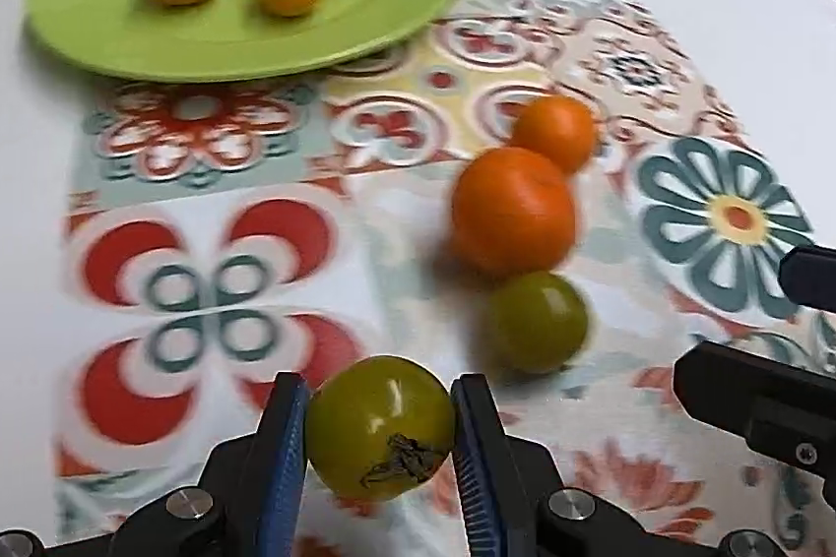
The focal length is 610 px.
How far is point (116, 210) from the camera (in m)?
0.193
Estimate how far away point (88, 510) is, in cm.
13.5
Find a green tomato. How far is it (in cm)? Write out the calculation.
Pixel: (536, 313)
Edges: (539, 273), (539, 373)
Apparent size = 373 - 273 = 100 px
True size ≈ 2.7 cm
Depth = focal length * true size / apparent size = 610 * 2.7 / 100 = 16.5 cm
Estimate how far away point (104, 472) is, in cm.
14.2
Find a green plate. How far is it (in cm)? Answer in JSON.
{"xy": [93, 11], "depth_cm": 24.5}
